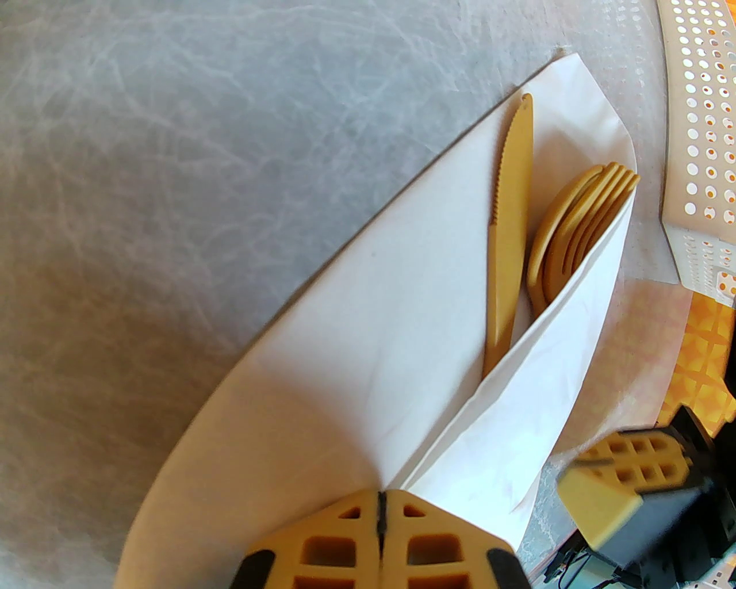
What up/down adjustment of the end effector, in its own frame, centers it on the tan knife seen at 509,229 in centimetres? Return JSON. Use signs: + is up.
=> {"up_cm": 5.9}
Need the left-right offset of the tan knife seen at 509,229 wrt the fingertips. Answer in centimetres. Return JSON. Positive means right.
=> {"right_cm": 4.0}
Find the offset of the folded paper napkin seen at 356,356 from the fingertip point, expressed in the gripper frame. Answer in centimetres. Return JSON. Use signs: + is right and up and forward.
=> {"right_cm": 0.3, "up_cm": 4.0, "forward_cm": 0.1}
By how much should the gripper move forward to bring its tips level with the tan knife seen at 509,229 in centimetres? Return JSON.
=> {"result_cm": 2.5}
